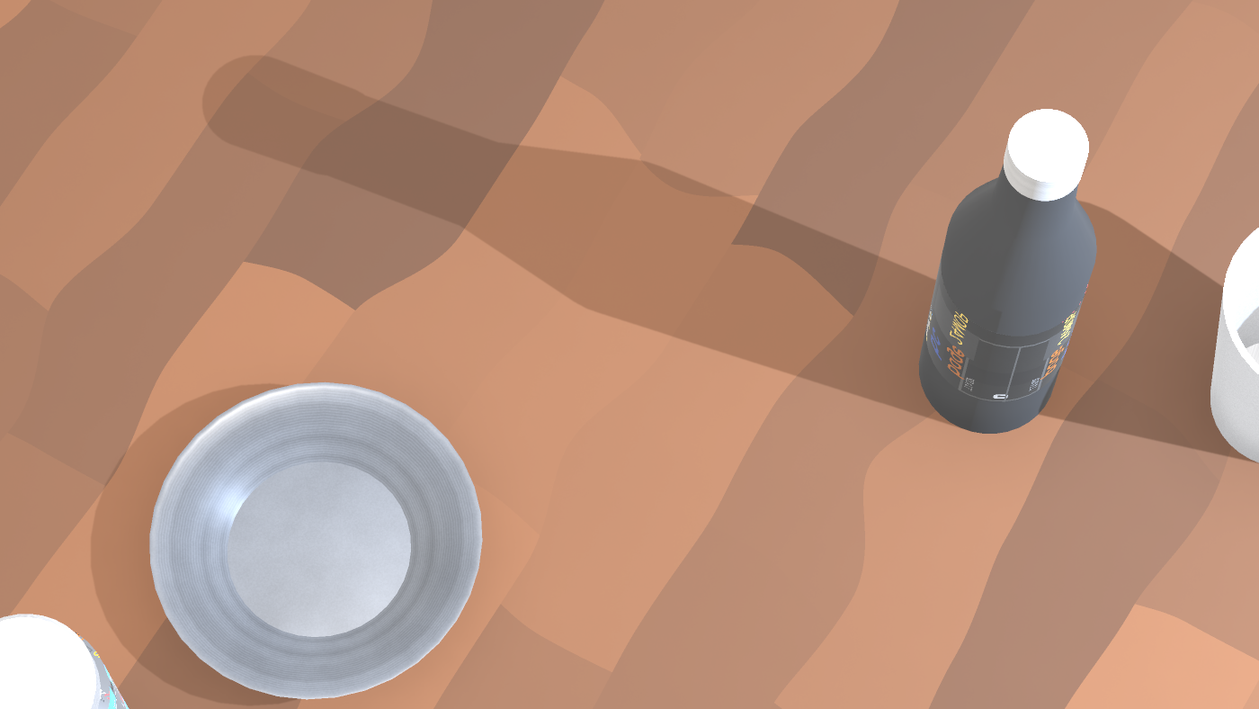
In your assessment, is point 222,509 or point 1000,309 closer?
point 1000,309

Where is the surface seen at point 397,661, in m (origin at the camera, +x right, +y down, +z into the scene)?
(-0.097, 0.128, 1.354)

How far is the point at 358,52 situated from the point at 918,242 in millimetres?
270

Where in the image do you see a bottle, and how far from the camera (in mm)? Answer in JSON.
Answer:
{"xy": [1011, 282], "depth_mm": 1267}

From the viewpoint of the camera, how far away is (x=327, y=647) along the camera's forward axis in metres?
1.37

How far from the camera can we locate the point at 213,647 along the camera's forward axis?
4.453 feet

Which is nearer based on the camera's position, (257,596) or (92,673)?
(92,673)

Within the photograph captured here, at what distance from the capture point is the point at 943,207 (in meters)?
1.45

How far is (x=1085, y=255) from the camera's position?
4.185ft

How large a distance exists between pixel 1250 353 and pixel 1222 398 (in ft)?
0.17

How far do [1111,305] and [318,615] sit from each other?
0.37 meters

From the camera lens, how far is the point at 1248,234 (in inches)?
56.78

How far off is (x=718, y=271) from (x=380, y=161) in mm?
160

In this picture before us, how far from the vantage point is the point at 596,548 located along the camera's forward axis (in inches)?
54.72

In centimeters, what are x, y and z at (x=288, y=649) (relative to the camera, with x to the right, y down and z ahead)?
(-14.4, 12.4, 136.5)

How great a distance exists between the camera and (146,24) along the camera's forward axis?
4.864 feet

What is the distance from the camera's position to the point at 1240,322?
4.548ft
